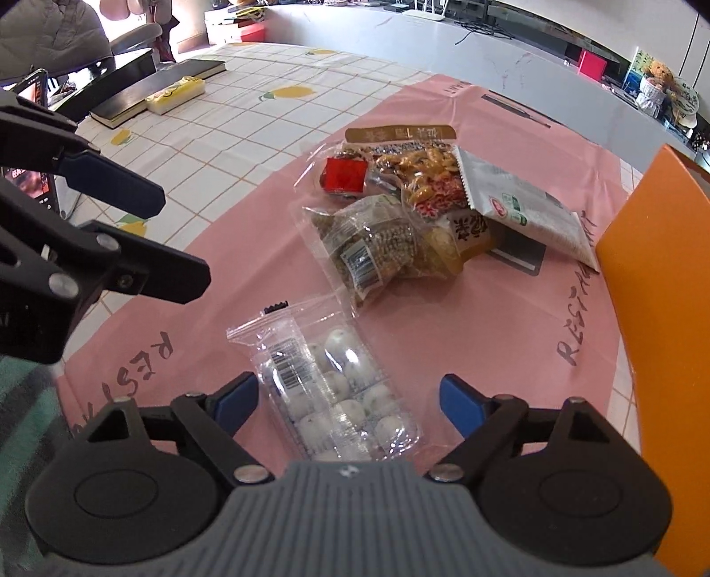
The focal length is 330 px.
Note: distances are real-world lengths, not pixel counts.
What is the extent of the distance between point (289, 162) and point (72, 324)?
0.238 meters

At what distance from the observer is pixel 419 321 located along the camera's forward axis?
7.28 inches

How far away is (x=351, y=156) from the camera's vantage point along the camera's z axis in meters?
0.205

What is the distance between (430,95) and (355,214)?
0.925 feet

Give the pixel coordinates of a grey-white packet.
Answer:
(524, 208)

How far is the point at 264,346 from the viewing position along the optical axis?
0.164m

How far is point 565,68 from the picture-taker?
973mm

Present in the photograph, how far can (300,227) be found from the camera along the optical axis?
220mm

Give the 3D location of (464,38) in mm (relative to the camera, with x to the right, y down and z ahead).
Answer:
(523, -1209, 1126)

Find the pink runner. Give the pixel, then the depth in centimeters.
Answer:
(488, 320), 18.6 centimeters

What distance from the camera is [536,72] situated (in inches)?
41.77

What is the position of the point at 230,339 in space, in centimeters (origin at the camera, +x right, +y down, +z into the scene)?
(-6.7, 2.2, 17.4)

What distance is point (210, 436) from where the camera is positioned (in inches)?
2.62

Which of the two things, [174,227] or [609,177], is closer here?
[174,227]

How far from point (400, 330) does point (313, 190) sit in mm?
129

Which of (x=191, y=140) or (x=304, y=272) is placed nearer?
(x=304, y=272)

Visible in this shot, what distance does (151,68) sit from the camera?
51.8cm

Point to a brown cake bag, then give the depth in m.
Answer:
(368, 248), 0.168 m

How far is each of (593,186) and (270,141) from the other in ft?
1.100

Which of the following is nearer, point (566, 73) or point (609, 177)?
point (609, 177)
